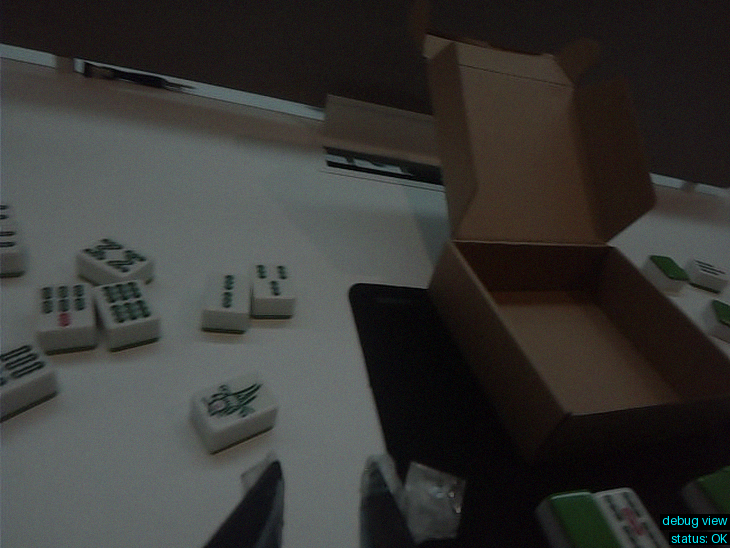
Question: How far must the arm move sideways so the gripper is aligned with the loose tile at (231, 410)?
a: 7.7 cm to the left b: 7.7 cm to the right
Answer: a

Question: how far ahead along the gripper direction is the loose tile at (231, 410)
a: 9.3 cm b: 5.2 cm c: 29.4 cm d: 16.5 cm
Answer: d

